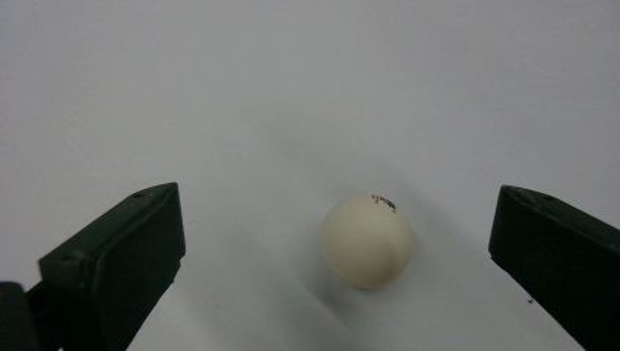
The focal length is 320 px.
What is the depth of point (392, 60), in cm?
21.8
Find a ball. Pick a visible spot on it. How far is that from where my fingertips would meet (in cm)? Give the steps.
Where the fingertips would meet: at (334, 193), depth ≈ 11.2 cm
Ball: at (367, 240), depth ≈ 12.6 cm
Ahead = object depth − fingertip depth = 12.6 − 11.2 = 1.4 cm
Right of the fingertips ≈ 1.4 cm
Down from the fingertips ≈ 1.9 cm
Total distance = √(ahead² + right² + down²) = √(1.4² + 1.4² + 1.9²) = 2.7 cm
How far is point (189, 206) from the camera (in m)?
0.161
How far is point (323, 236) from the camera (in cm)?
14.0
